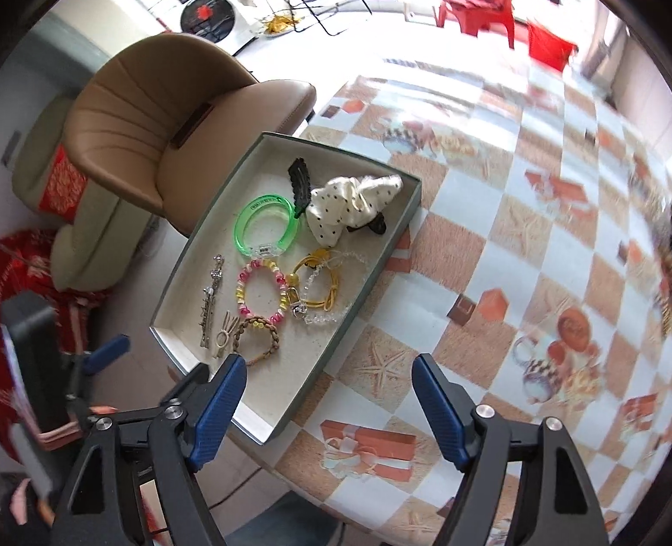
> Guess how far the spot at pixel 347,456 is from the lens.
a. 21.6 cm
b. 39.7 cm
a
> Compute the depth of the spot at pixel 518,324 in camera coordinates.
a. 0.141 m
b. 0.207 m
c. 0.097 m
b
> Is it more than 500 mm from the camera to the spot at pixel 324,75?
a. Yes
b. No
a
